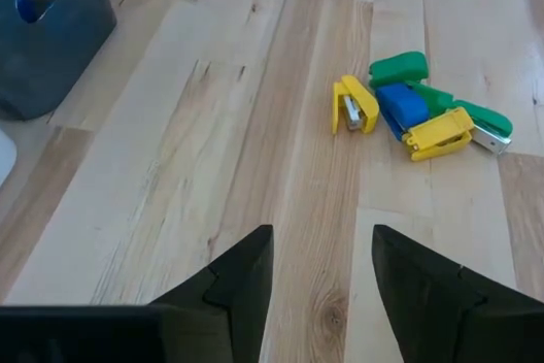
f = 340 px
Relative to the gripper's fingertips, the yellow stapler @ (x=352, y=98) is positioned one inch to the right, one inch up and five inches forward.
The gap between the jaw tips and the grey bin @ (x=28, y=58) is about nine inches.
